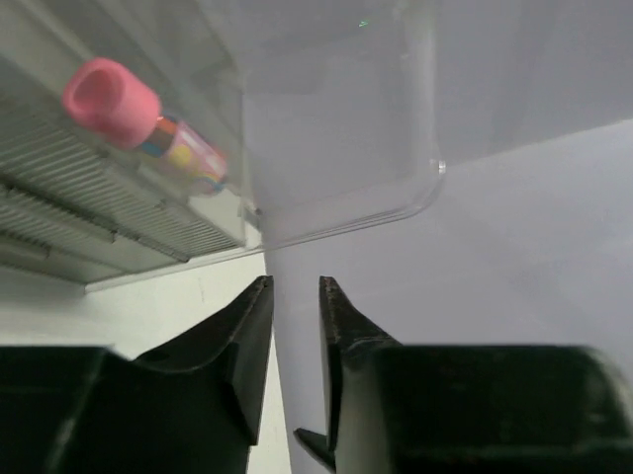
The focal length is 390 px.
Q1. What's the extra depth of the spot at x=471, y=288 beyond the spot at x=49, y=105? Use a full sentence.
A1. Compared with the spot at x=49, y=105, the spot at x=471, y=288 is farther from the lens by 604 mm.

Q2. What is the depth value of the spot at x=45, y=153? Use a full sentence.
A2. The distance from the camera to the spot at x=45, y=153 comes out to 172 mm.

Q3. The spot at x=153, y=232 or the spot at x=418, y=267: which one is nearer the camera? Use a full sentence.
A3. Measured from the camera, the closer of the spot at x=153, y=232 and the spot at x=418, y=267 is the spot at x=153, y=232.

Q4. What's the z-distance of the spot at x=370, y=271 from the camera? Use a full sentence.
A4. Relative to the camera, the spot at x=370, y=271 sits at a depth of 826 mm.

Q5. What is the distance between the spot at x=418, y=267 and the spot at x=431, y=215, measured point to point? Use a full sentence.
A5. The 3D distance between the spot at x=418, y=267 and the spot at x=431, y=215 comes to 115 mm.

Q6. Find the distance between the spot at x=431, y=215 and the camera. Tell me briefly.
A6. The spot at x=431, y=215 sits 824 mm from the camera.

Q7. Tell me how far it is between the spot at x=45, y=153 and the spot at x=471, y=288. Use a full sentence.
A7. The 3D distance between the spot at x=45, y=153 and the spot at x=471, y=288 comes to 743 mm.

